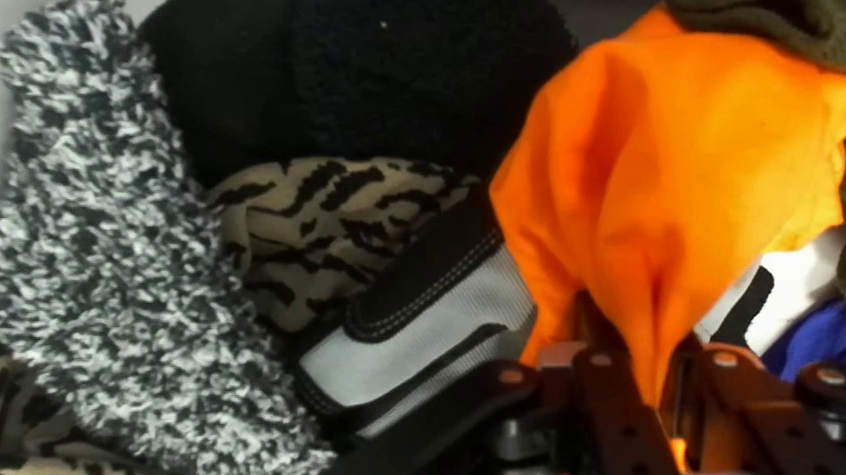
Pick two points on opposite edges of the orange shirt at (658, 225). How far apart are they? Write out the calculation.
True size ≈ 6.9 cm
Edges: (623, 336), (721, 34)
Size in the image = √((721 − 623)² + (336 − 34)²) = 318 px
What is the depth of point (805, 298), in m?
0.236
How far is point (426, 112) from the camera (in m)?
0.169
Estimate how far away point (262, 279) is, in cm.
17.2
